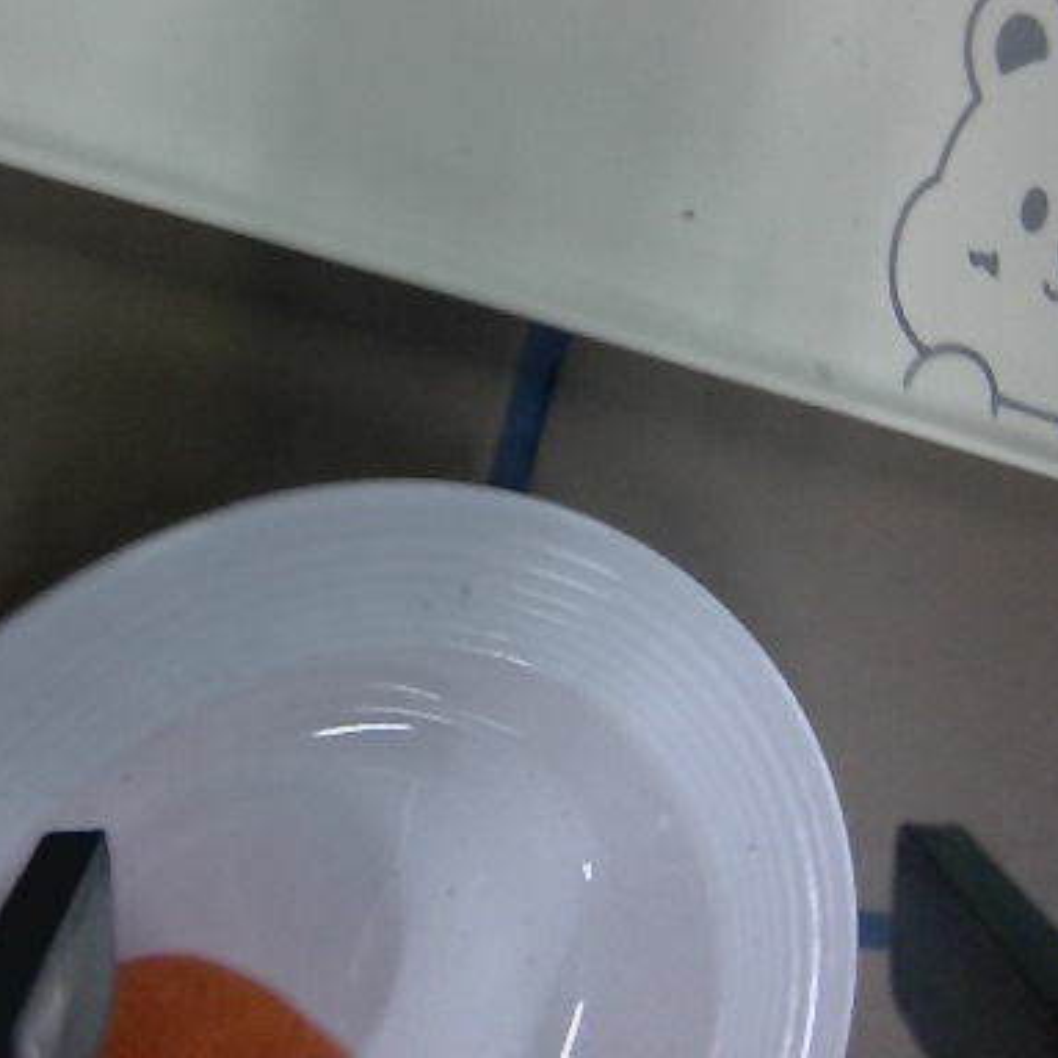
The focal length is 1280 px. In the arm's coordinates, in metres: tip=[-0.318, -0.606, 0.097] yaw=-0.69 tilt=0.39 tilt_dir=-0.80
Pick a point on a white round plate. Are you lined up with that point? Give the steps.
White round plate: pixel (435, 761)
Where the gripper would land: (315, 677)
Offset right in the image ≈ 0.029 m
Offset up in the image ≈ -0.026 m
Image right, in the arm's axes = (cos(yaw), sin(yaw)) = (cos(-0.69), sin(-0.69)) = (0.771, -0.637)
Image up, in the arm's axes = (-sin(yaw), cos(yaw)) = (0.637, 0.771)
Move = offset right × image right + offset up × image up = 0.029 × (0.771, -0.637) + (-0.026) × (0.637, 0.771) = (0.006, -0.039) m
Goal = tip + move = (-0.318, -0.606) + (0.006, -0.039) = (-0.312, -0.645) m
Length of the move = √(0.006² + (-0.039)²) = 0.039 m
Lined up (within 0.02 m)? 0.039 ≥ 0.02, so no
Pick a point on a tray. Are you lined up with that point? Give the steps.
Tray: pixel (821, 70)
Where the gripper would land: (315, 677)
Offset right in the image ≈ 0.124 m
Offset up in the image ≈ 0.109 m
Image right, in the arm's axes = (cos(yaw), sin(yaw)) = (cos(-0.69), sin(-0.69)) = (0.771, -0.637)
Image up, in the arm's axes = (-sin(yaw), cos(yaw)) = (0.637, 0.771)
Move = offset right × image right + offset up × image up = 0.124 × (0.771, -0.637) + 0.109 × (0.637, 0.771) = (0.165, 0.005) m
Goal = tip + move = (-0.318, -0.606) + (0.165, 0.005) = (-0.153, -0.601) m
Length of the move = √(0.165² + 0.005²) = 0.165 m
Lined up (within 0.02 m)? 0.165 ≥ 0.02, so no
